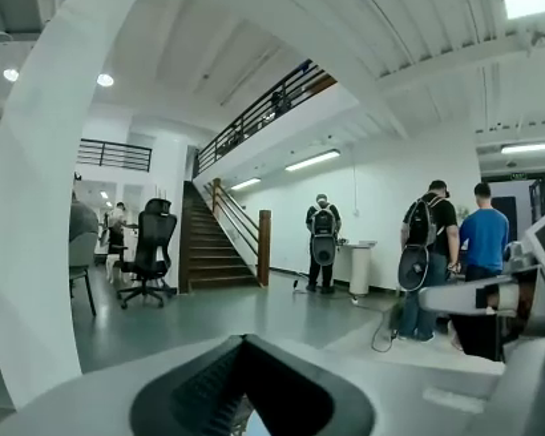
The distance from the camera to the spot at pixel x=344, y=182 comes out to 3.7 metres.
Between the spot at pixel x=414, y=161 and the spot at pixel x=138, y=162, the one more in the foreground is the spot at pixel x=414, y=161.
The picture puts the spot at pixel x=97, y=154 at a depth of 4.4 metres.
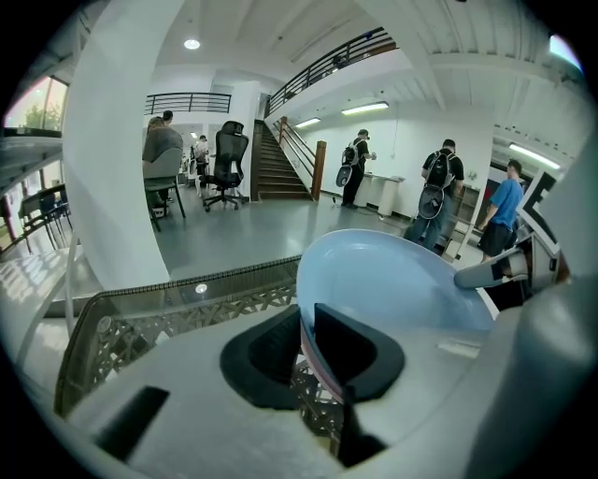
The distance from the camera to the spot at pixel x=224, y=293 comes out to 0.2 metres.
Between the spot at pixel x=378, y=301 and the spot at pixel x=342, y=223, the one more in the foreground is the spot at pixel x=378, y=301.
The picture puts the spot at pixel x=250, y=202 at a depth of 2.2 metres.
